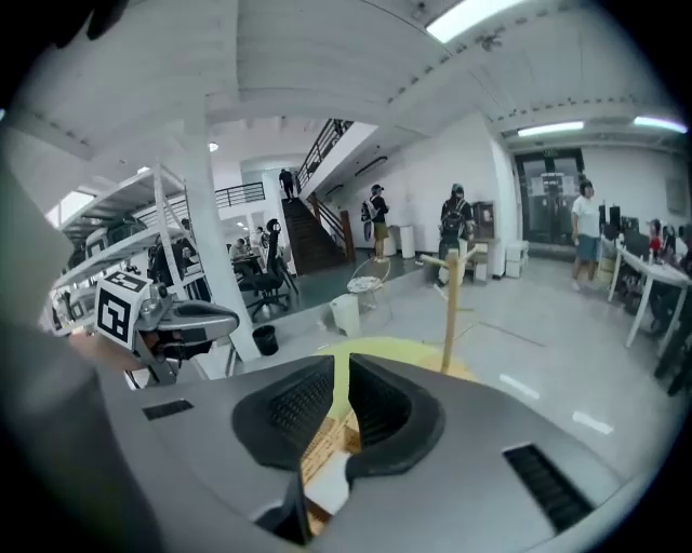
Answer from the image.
[INFO] depth excess of the surface at [408, 270] over the upright post at [451, 314]: 238 centimeters
[INFO] the surface at [464, 165] observed depth: 214 centimeters
[INFO] camera depth of the surface at [367, 162]: 385 centimeters
[INFO] deeper object, the surface at [483, 172] vs the surface at [217, 215]: the surface at [483, 172]
[INFO] the surface at [474, 212] distance from viewpoint: 224 centimeters
[INFO] estimated depth of the surface at [467, 175]: 216 centimeters
